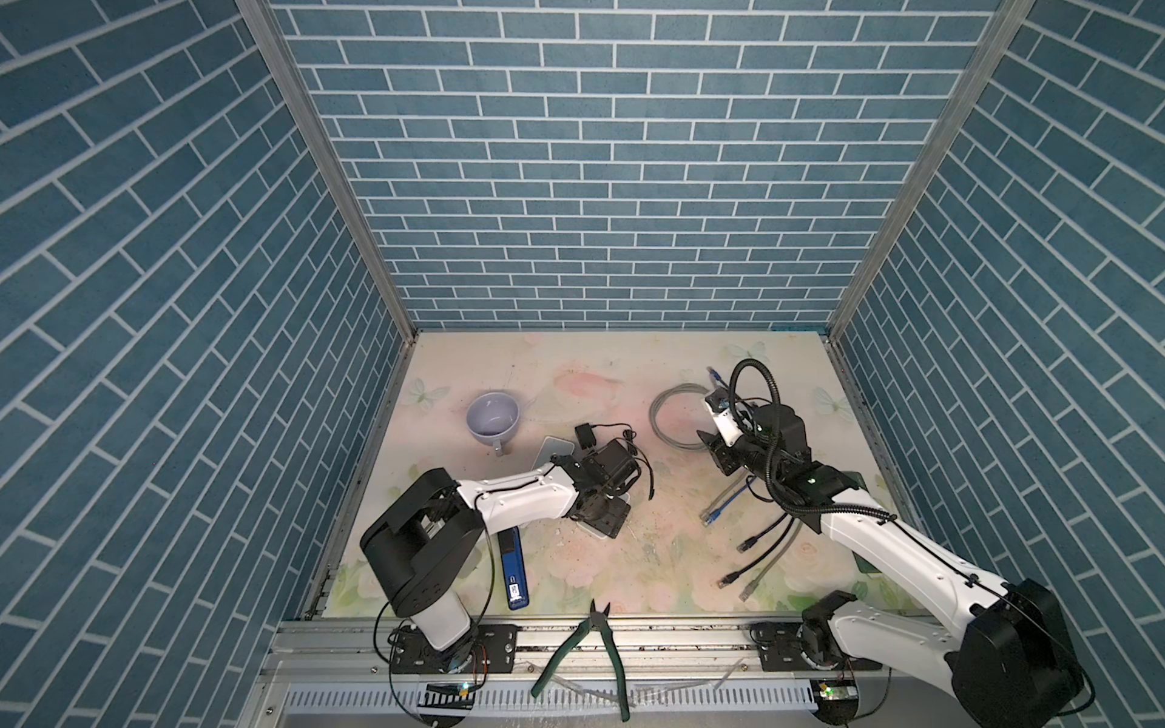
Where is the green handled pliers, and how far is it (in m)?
(596, 618), 0.780 m
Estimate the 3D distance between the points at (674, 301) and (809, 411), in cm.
43.7
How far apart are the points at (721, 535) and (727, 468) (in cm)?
20.6
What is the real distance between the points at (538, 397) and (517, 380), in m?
0.079
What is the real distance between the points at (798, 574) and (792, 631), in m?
0.107
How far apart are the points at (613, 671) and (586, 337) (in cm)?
77.7
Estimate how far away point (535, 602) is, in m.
0.801
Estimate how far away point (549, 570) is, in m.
0.841
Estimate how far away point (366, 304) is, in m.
1.071
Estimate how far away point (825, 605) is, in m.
0.674
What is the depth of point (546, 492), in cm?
57.8
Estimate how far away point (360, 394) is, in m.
1.048
